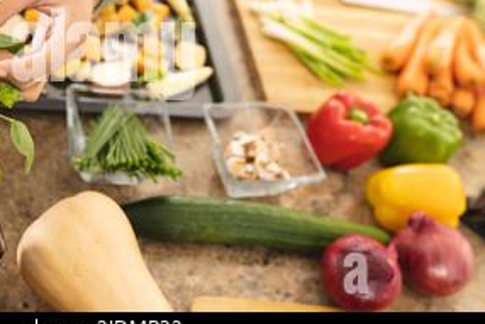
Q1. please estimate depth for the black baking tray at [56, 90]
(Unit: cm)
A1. Close to 110.6 cm.

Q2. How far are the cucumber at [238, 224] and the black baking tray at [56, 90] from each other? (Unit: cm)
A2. Around 24.0 cm, point to point.

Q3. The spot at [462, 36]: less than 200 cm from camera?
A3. Yes.

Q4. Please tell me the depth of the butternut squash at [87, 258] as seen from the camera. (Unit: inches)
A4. Roughly 35.0 in.

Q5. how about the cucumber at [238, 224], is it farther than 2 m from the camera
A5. No.

